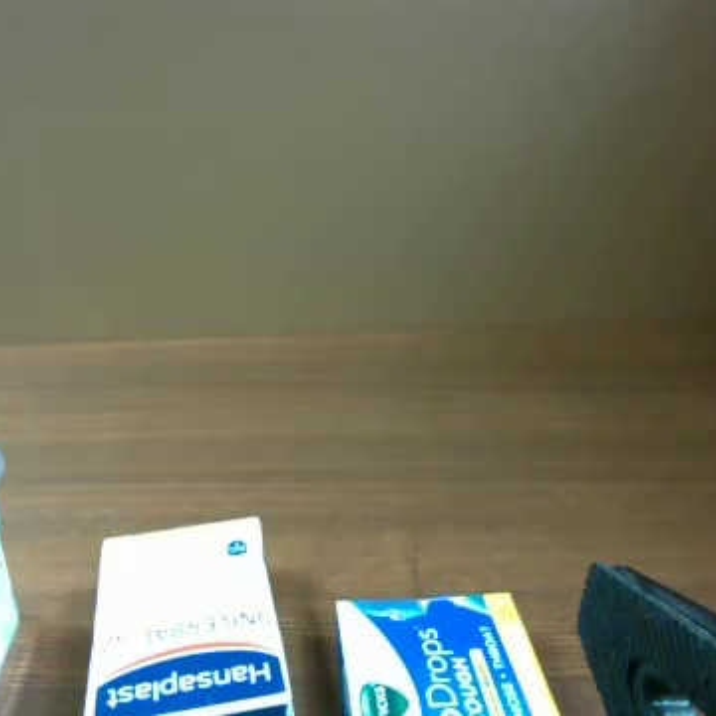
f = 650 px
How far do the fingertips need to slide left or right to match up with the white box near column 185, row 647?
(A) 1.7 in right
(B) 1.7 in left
(B) 1.7 in left

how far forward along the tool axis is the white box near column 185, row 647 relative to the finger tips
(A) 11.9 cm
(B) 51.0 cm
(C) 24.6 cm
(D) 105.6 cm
(A) 11.9 cm

